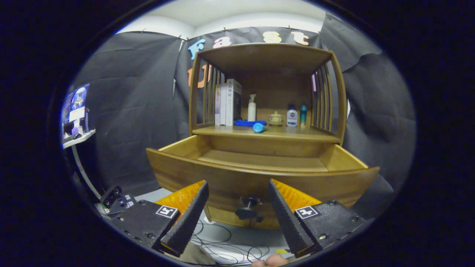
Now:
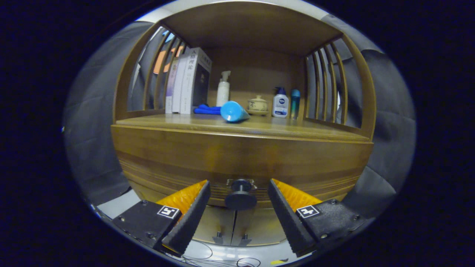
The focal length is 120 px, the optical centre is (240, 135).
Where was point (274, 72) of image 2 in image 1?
[286, 92]
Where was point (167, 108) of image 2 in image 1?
[216, 122]
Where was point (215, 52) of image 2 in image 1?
[242, 77]
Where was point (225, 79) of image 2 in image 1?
[252, 100]
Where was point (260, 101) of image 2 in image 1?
[276, 116]
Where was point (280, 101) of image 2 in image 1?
[291, 114]
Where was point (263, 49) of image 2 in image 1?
[278, 73]
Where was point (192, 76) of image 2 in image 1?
[232, 101]
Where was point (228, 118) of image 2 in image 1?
[256, 130]
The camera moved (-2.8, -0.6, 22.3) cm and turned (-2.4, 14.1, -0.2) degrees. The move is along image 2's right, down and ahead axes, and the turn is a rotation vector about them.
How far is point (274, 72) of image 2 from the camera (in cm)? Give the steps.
Match in image 1: (286, 92)
Lens distortion: too large to triangulate
Depth by eye ≈ 42.1 cm
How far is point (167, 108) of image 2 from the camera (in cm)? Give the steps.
Match in image 1: (216, 122)
Lens distortion: too large to triangulate
Depth by eye ≈ 32.8 cm
